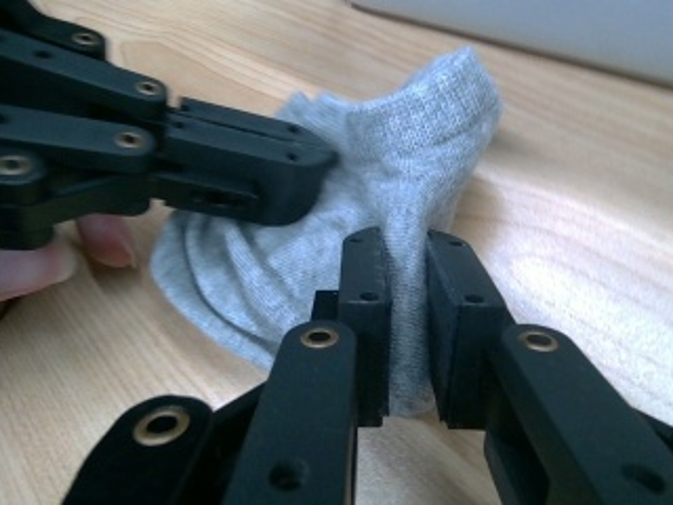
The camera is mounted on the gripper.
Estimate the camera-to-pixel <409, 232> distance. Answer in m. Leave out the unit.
0.09
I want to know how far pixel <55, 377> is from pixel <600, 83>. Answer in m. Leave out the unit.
0.19
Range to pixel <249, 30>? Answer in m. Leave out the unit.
0.21
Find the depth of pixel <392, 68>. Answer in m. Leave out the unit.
0.17
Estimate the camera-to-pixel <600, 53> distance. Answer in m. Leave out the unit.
0.13
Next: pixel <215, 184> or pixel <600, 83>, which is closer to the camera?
pixel <215, 184>
